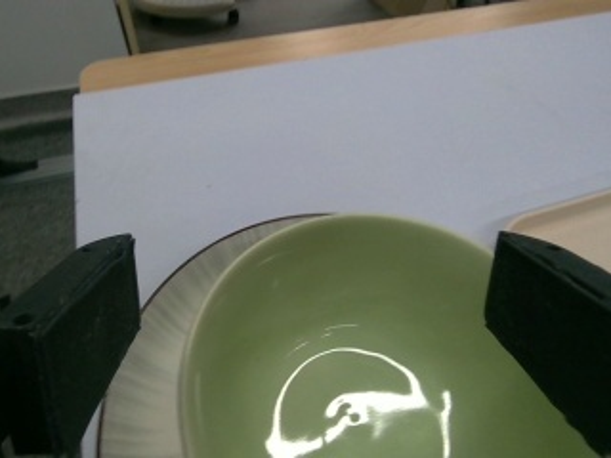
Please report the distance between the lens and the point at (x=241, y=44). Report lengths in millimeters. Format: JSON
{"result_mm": 427}
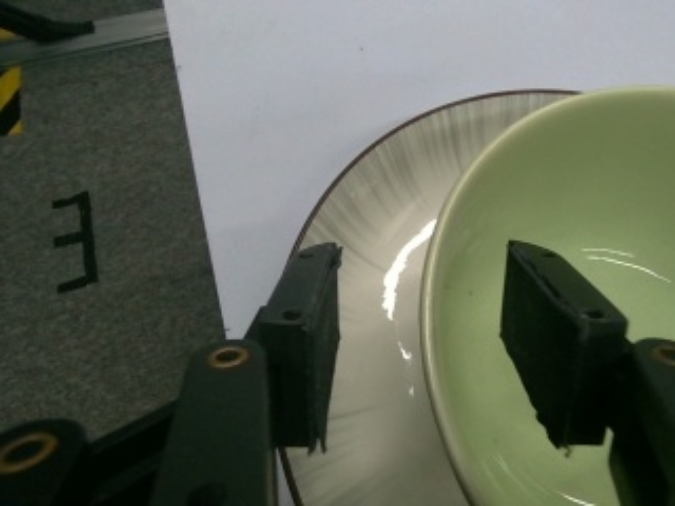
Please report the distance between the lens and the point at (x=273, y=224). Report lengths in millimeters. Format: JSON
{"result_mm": 177}
